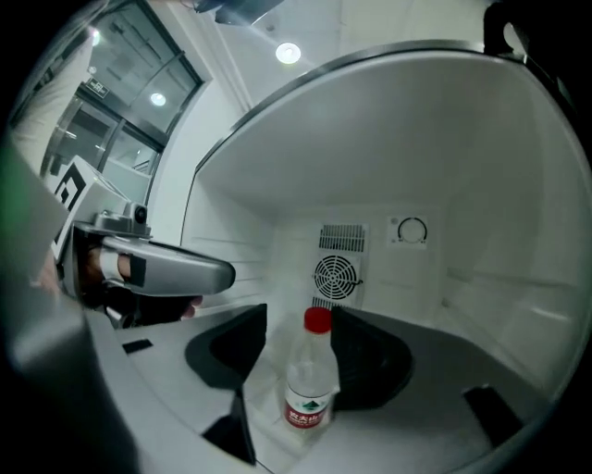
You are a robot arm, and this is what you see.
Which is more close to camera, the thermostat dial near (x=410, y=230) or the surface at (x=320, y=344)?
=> thermostat dial near (x=410, y=230)
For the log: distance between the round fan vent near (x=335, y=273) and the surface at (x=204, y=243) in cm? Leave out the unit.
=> 24.3
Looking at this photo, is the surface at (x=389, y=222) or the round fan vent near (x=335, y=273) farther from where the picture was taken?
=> round fan vent near (x=335, y=273)
